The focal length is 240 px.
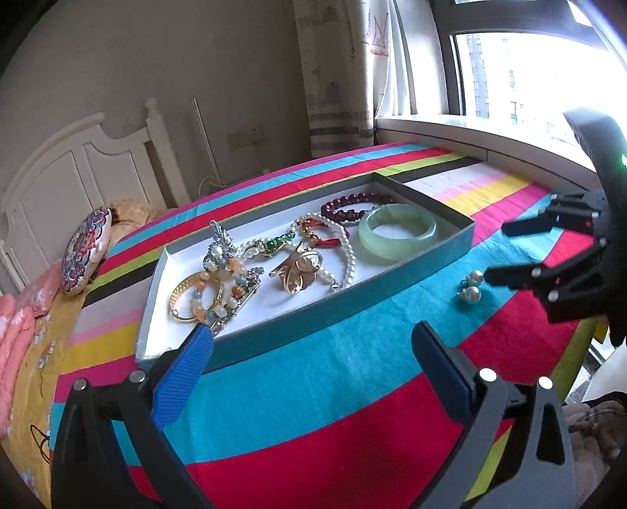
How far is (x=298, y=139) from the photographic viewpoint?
109.4 cm

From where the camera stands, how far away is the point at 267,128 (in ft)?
3.318

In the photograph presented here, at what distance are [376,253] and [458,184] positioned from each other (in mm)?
230

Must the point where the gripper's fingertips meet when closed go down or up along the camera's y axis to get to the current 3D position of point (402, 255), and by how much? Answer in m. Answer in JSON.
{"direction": "up", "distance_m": 0.037}

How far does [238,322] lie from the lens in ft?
0.591

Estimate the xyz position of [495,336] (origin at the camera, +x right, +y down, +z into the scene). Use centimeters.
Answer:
(12.3, 5.3, 12.3)

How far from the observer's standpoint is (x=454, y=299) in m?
0.157

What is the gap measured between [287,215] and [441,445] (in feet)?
0.887

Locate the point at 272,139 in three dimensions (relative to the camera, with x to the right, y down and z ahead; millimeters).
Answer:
(-192, -566, 1048)

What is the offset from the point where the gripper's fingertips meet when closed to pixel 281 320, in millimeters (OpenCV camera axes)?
(-18, 2, 10)

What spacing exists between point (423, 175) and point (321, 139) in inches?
24.32

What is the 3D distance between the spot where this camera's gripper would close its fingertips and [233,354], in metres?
0.061

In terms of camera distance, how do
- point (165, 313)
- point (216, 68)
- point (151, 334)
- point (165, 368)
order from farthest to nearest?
point (216, 68) → point (165, 313) → point (151, 334) → point (165, 368)

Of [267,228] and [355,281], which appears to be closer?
[355,281]

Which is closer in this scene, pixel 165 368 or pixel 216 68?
pixel 165 368

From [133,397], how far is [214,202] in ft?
1.448

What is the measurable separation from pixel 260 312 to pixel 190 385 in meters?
0.106

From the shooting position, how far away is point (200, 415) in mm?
120

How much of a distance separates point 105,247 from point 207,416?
2.709 feet

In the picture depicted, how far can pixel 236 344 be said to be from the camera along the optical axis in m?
0.139

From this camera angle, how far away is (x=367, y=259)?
212 millimetres

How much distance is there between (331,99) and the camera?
0.765 m

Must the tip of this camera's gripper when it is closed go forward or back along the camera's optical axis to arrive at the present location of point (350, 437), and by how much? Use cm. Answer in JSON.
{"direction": "back", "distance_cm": 3.0}

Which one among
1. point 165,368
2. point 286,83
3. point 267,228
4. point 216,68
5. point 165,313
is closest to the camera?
point 165,368

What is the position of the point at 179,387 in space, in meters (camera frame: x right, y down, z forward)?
(-0.049, 0.048, 0.071)

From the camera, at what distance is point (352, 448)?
95 millimetres

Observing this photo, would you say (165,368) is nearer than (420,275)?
Yes
